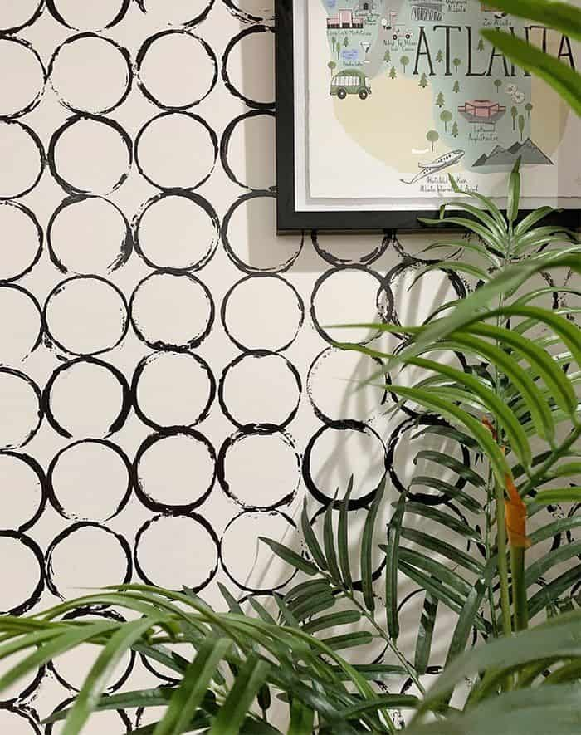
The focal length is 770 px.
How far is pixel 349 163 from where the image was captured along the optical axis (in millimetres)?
1043

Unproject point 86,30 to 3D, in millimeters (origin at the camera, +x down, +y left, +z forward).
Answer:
(-454, 274, 1037)

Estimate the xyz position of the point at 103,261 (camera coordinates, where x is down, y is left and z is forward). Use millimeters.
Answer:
(-144, 253, 1041)

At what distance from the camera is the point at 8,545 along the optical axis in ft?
3.39

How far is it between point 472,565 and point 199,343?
0.45 meters

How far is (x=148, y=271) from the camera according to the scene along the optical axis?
1043mm

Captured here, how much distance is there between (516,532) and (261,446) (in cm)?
52

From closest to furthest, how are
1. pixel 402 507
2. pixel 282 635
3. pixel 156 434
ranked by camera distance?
1. pixel 282 635
2. pixel 402 507
3. pixel 156 434

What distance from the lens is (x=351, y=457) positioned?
106cm

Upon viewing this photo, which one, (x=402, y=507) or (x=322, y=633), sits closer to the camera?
(x=402, y=507)

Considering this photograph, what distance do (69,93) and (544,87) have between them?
65 cm

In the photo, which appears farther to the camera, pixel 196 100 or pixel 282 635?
pixel 196 100

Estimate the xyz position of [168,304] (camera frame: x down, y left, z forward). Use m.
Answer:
(-0.09, 0.17, 1.04)

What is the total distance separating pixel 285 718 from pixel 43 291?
2.17 ft

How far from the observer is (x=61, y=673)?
3.37 ft

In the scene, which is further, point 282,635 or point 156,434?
point 156,434

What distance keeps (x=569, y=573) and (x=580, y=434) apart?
1.52ft

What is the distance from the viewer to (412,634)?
1.07 metres

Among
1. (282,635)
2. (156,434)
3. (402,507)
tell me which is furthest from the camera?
(156,434)

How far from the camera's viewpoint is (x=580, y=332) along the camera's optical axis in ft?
1.59

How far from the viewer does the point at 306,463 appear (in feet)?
3.47

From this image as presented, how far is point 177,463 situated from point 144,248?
294 mm

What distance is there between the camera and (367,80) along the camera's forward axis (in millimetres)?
1041
